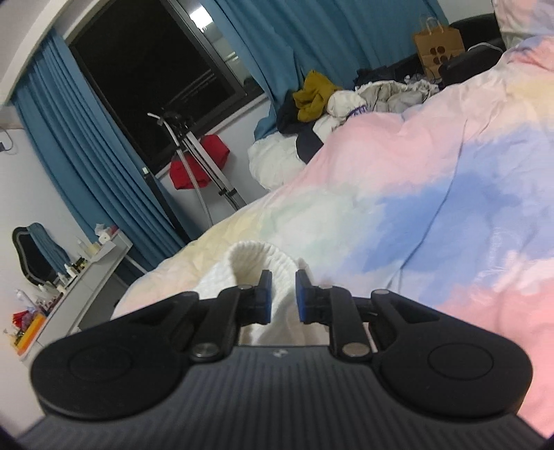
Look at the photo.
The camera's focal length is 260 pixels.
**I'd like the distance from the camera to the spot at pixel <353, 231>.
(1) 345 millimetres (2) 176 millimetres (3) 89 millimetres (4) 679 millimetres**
1

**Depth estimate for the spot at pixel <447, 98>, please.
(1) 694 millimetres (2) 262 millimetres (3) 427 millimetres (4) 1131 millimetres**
3

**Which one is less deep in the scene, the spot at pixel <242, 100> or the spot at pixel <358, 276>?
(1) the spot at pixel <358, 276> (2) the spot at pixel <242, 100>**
1

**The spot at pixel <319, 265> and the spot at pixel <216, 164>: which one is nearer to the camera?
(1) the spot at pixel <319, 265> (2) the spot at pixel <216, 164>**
1

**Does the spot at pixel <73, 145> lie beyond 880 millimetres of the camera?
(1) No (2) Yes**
2

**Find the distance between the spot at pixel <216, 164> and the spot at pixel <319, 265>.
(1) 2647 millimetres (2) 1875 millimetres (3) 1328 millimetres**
3

